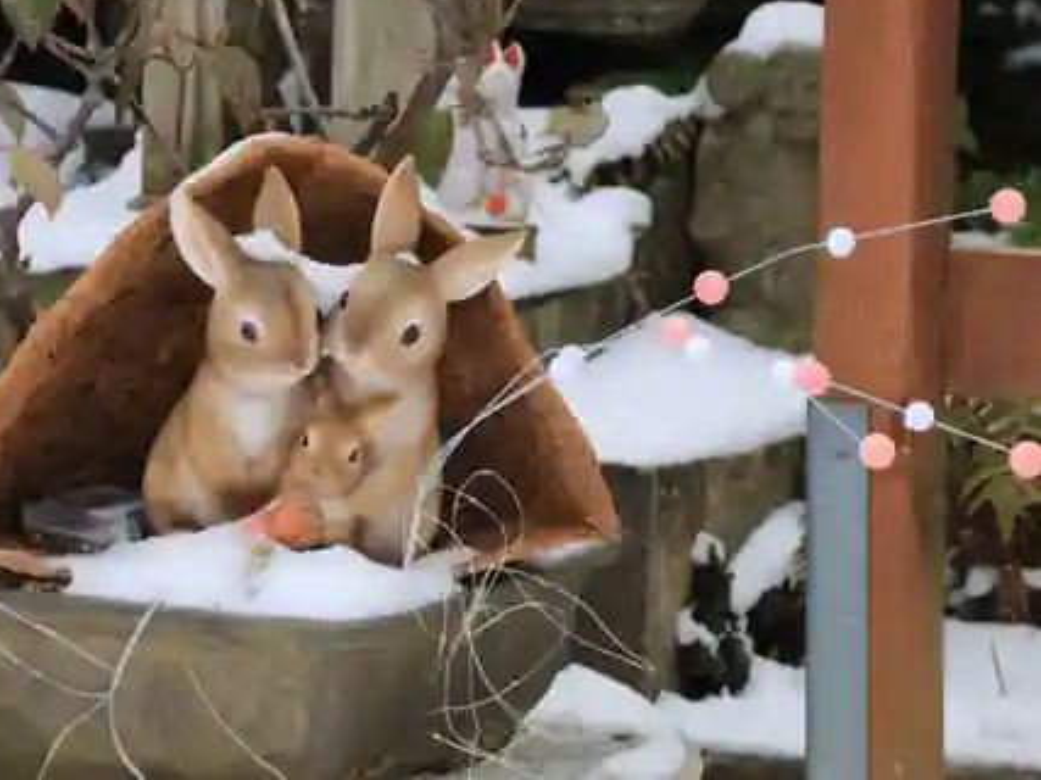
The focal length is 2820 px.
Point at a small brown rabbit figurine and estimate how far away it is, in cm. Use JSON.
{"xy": [401, 359], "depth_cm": 154.2}
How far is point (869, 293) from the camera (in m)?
1.45
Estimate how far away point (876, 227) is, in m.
1.45
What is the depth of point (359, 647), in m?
1.48
